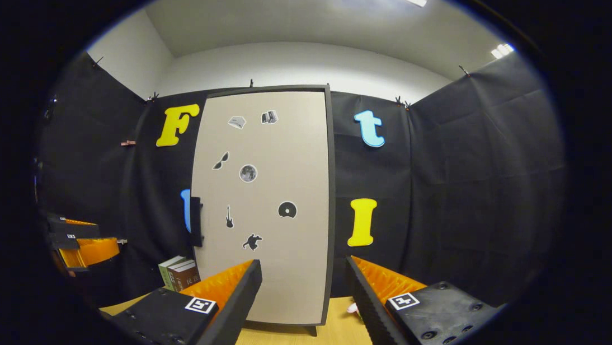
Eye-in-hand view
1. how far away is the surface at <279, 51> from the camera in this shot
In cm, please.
109.3
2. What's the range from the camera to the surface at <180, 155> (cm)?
77.7
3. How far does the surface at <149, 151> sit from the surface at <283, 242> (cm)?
95.1
